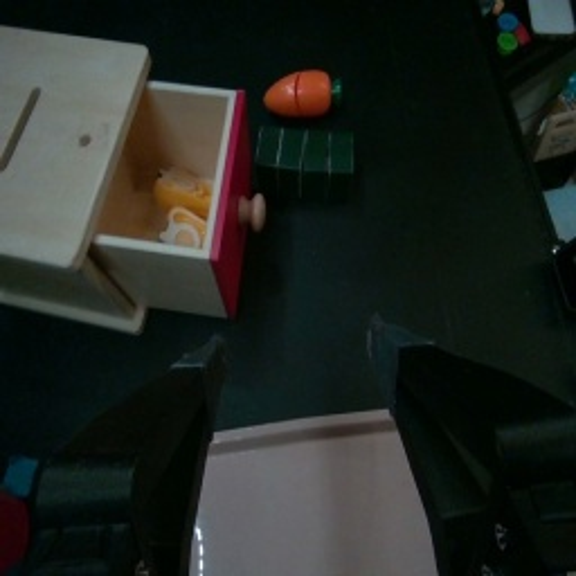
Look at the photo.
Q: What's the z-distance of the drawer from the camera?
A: In camera coordinates, the drawer has a depth of 296mm.
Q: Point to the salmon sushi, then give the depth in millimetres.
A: I'd need a view that shows the salmon sushi, and this one doesn't.
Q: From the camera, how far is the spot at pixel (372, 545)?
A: Measured from the camera, the spot at pixel (372, 545) is 253mm away.
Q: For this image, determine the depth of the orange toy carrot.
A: From where the picture was taken, the orange toy carrot is about 349mm away.
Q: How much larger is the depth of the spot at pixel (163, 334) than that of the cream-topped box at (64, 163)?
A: The distance from the camera to the spot at pixel (163, 334) minus the distance to the cream-topped box at (64, 163) comes out to 68mm.
